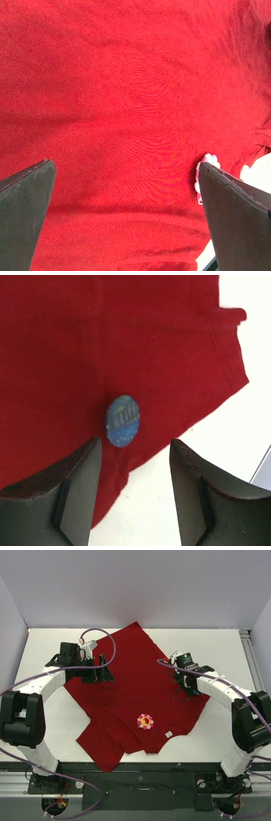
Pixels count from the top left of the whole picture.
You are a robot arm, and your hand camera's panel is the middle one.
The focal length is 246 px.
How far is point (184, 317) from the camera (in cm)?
20.1
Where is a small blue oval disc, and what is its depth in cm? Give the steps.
Pixel: (122, 420)
Edges: (122, 395), (122, 446)
Apparent size = 446 − 395 = 51 px
True size ≈ 4.4 cm
Distance = focal length × true size / apparent size = 246 × 4.4 / 51 = 21.2 cm
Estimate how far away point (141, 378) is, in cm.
21.1
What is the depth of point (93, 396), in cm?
19.3
